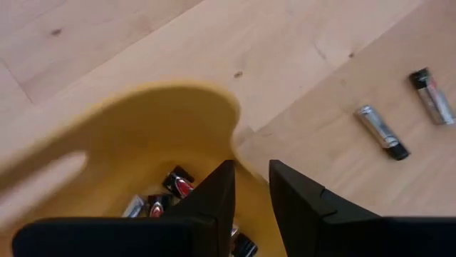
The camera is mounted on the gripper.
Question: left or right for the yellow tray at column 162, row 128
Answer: Confirmed: left.

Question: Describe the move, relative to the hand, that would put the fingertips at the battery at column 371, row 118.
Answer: The move is 8.8cm to the right, 0.9cm up and 5.6cm forward.

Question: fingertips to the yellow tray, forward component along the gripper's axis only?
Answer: Approximately 3.1cm.

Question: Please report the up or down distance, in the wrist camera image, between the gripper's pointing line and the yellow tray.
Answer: Approximately 1.1cm up.

